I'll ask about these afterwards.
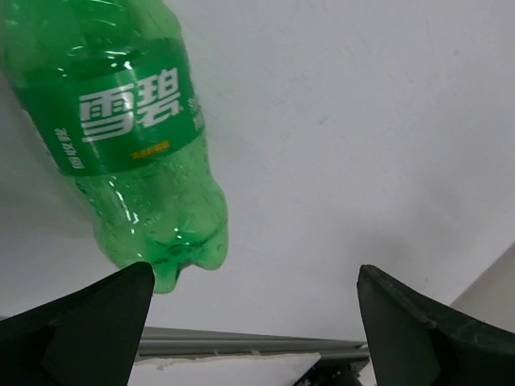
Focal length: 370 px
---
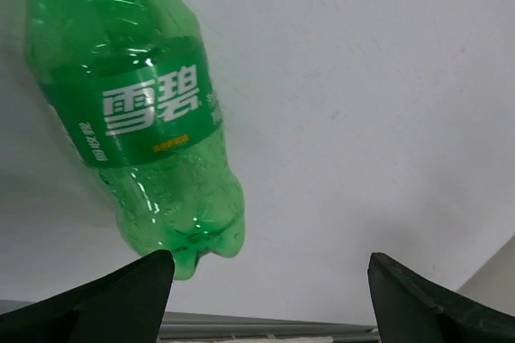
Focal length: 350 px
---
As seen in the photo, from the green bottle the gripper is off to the right.
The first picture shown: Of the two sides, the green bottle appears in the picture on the left.
